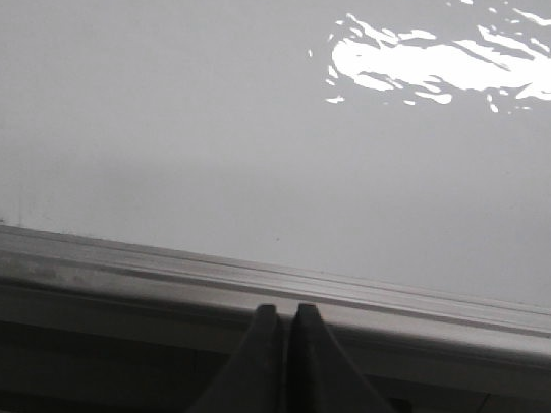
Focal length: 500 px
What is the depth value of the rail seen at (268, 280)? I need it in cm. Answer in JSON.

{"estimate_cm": 18.4}

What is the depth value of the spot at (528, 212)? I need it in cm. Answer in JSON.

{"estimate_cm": 18.9}

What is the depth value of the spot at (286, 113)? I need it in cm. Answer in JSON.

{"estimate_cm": 19.4}

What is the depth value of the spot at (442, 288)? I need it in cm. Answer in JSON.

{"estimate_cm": 18.6}

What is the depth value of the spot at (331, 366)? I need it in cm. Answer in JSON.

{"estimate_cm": 8.6}

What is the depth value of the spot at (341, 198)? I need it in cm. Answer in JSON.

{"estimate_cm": 19.0}

